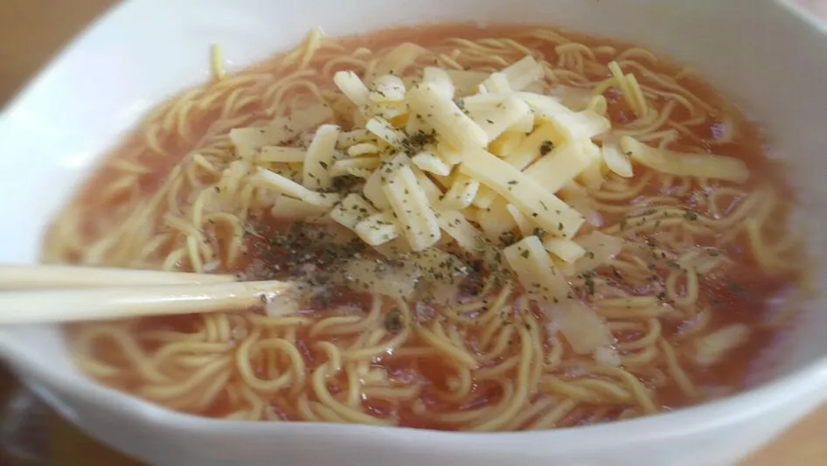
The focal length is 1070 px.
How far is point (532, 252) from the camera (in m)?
0.221
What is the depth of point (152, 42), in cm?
26.8
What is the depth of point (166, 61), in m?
0.273
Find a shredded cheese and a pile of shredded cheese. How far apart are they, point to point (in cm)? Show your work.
Shredded cheese: at (523, 193), depth ≈ 22.9 cm
Pile of shredded cheese: at (468, 173), depth ≈ 23.1 cm
Offset across the image ≈ 1.2 cm
Depth offset = 23.1 - 22.9 = 0.2 cm
Straight-line distance = sqrt(offset across the image^2 + depth offset^2) = sqrt(1.2^2 + 0.2^2) = 1.2 cm
